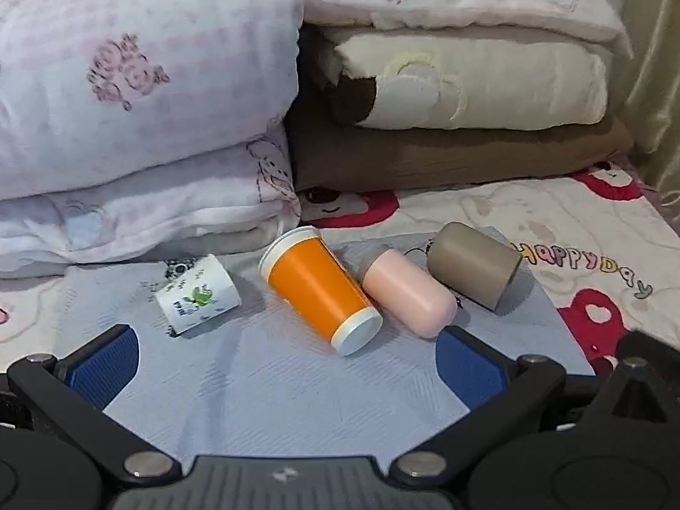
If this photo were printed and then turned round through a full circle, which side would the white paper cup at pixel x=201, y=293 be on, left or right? left
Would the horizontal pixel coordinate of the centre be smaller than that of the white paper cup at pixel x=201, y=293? no
